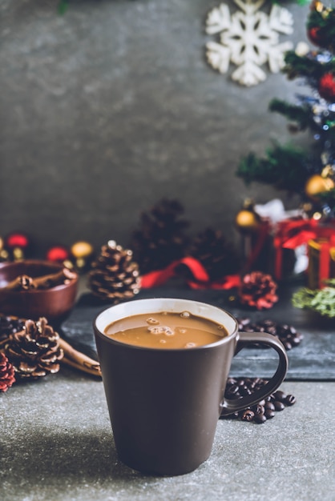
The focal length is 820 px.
How far back from the lens is the pine cone at (159, 236) in centimeters? Tell me briefly. -> The depth is 88.8 centimetres.
distance camera the scattered coffee bean pile at (261, 406)
Answer in centimeters. Tell me briefly. -> Somewhere near 61.2 centimetres.
How far back from the lens is the wooden stick at (78, 359) in centimeters? Tell me briefly. -> It's roughly 66.7 centimetres from the lens.
Depth-wise, the spot at (169, 110) or the brown ceramic mug: which comes first? Tell me briefly. -> The closer one is the brown ceramic mug.
In this picture, how far from the camera is the spot at (218, 367) in centimeters? Tell me briefly. -> About 53.5 centimetres from the camera.
The spot at (152, 64) is how far from the camera in centimeters? Tell me briefly. -> Maybe 90.7 centimetres.
Find the distance between the spot at (73, 410) and the camera. Answer in centimeters. Tell me briefly. -> Approximately 61.5 centimetres.
